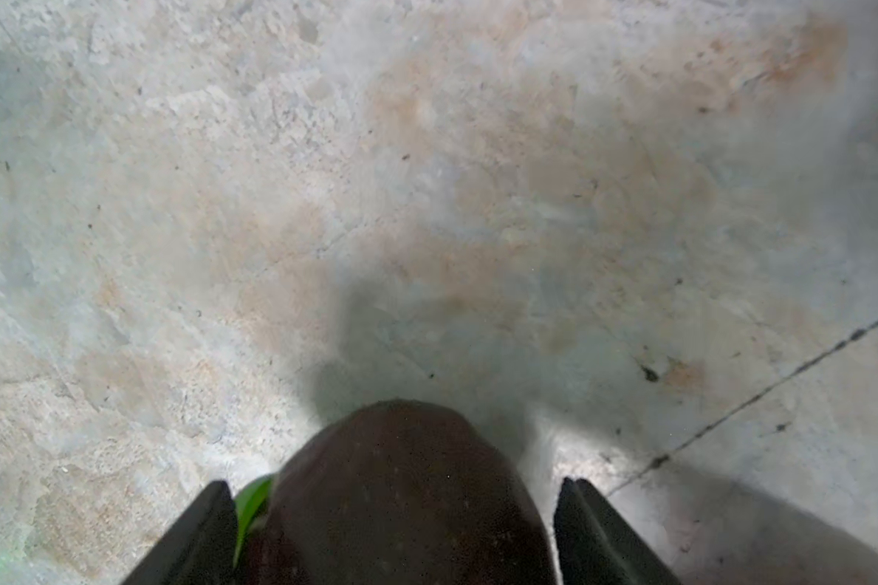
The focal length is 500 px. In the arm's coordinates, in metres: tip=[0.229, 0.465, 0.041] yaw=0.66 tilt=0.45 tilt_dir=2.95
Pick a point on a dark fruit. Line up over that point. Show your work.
Dark fruit: pixel (398, 542)
Going straight down, the gripper lands at: (389, 508)
Offset right in the image ≈ 0.007 m
Offset up in the image ≈ 0.007 m (measured in the arm's xy plane; from this camera angle, the point appears below the landing spot)
Image right, in the arm's axes = (cos(yaw), sin(yaw)) = (cos(0.66), sin(0.66)) = (0.790, 0.613)
Image up, in the arm's axes = (-sin(yaw), cos(yaw)) = (-0.613, 0.790)
Move = offset right * image right + offset up * image up = 0.007 * (0.790, 0.613) + 0.007 * (-0.613, 0.790) = (0.001, 0.010) m
Goal = tip + move = (0.229, 0.465) + (0.001, 0.010) = (0.230, 0.475) m
Distance to move = sqrt(0.001^2 + 0.010^2) = 0.010 m
Lined up to begin with (within 0.02 m)? 0.010 < 0.02, so yes
